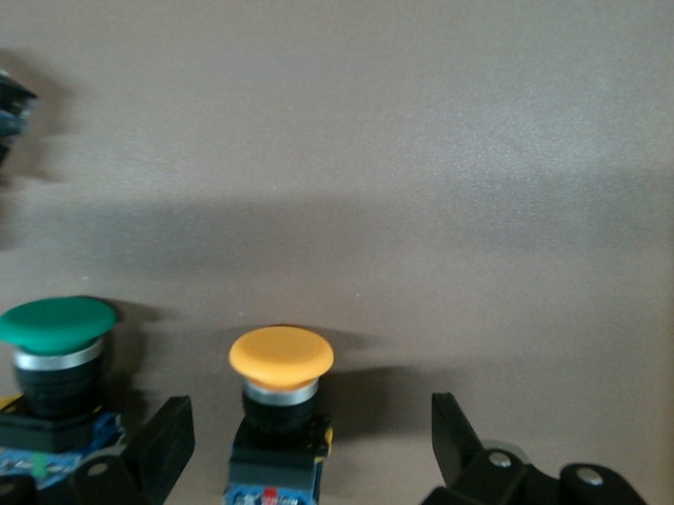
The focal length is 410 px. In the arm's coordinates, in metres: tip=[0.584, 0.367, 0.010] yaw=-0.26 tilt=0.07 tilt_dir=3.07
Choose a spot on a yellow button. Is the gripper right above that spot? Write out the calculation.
Yellow button: at (279, 358)
Going straight down, the gripper lands at: (312, 402)
Error right in the picture ≈ -0.012 m
Error up in the picture ≈ 0.022 m
Picture right, in the arm's axes = (cos(yaw), sin(yaw)) = (cos(-0.26), sin(-0.26)) = (0.966, -0.257)
Picture up, in the arm's axes = (-sin(yaw), cos(yaw)) = (0.257, 0.966)
Move = error right * picture right + error up * picture up = -0.012 * (0.966, -0.257) + 0.022 * (0.257, 0.966) = (-0.006, 0.024) m
Goal = tip + move = (0.584, 0.367) + (-0.006, 0.024) = (0.578, 0.391) m
Length of the move = sqrt((-0.006)^2 + 0.024^2) = 0.025 m
Lined up (within 0.02 m)? 0.025 >= 0.02, so no
